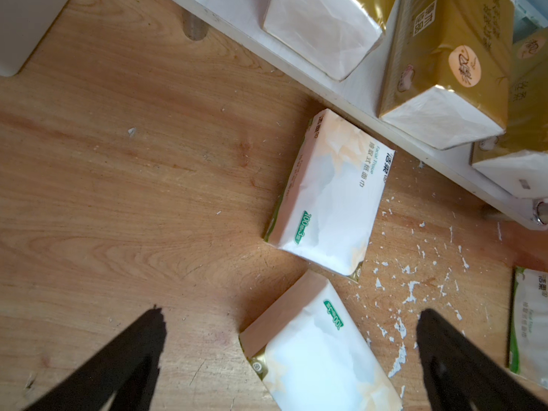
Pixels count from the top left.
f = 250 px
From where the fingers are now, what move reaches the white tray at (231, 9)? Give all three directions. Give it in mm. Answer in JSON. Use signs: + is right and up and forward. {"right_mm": -47, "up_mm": 109, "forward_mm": 187}
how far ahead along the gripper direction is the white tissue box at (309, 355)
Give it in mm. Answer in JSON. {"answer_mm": 62}
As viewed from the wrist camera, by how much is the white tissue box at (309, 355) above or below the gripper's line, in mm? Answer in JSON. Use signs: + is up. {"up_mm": -129}
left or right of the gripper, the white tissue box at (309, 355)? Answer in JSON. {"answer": "right"}
